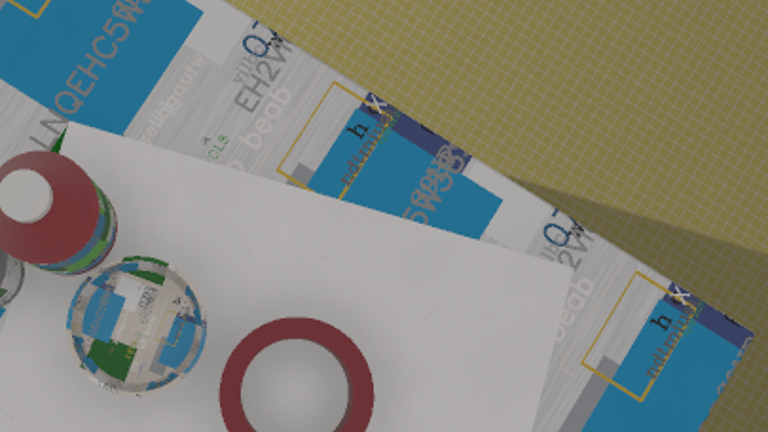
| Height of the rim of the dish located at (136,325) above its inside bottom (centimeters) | 1.7 cm |
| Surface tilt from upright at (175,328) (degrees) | 90 degrees |
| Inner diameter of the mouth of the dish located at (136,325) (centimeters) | 9.1 cm |
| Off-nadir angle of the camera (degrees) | 8 degrees |
